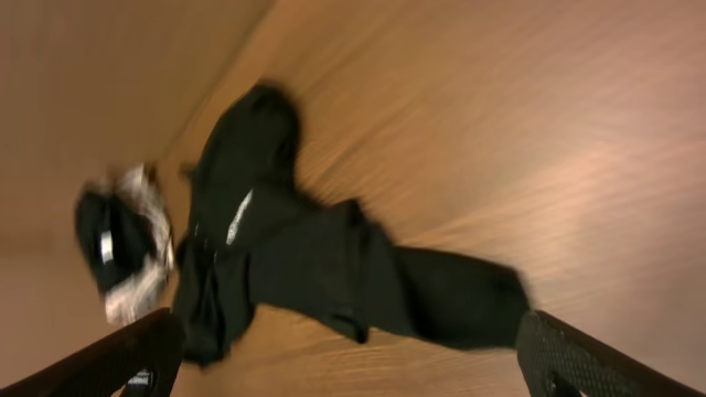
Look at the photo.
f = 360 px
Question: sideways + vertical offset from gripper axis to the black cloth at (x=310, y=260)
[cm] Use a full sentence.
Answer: The sideways and vertical offset from the gripper's axis to the black cloth at (x=310, y=260) is 4.7 centimeters left and 16.6 centimeters down.

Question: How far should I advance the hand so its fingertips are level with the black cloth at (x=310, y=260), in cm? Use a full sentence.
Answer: To be level with the black cloth at (x=310, y=260), the gripper must still advance 27.2 centimeters.

